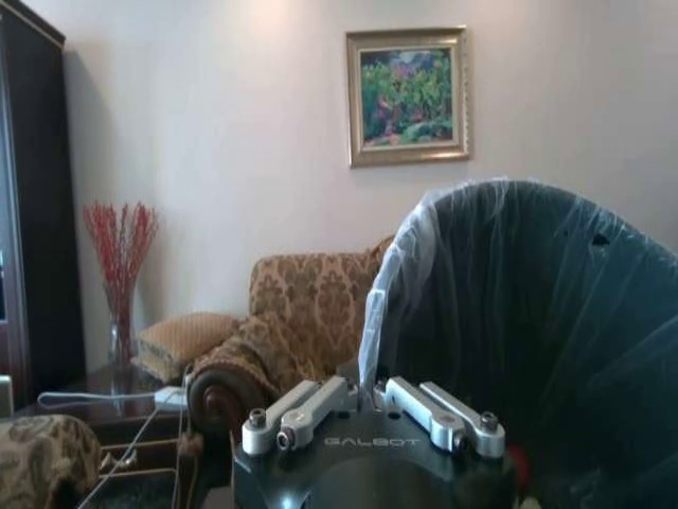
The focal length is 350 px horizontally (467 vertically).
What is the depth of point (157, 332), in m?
1.780
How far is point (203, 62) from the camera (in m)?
2.214
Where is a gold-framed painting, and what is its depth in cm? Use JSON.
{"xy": [408, 74], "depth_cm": 221.5}
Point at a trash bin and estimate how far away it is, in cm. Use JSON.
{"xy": [519, 297], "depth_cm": 25.2}
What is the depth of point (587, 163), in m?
2.260
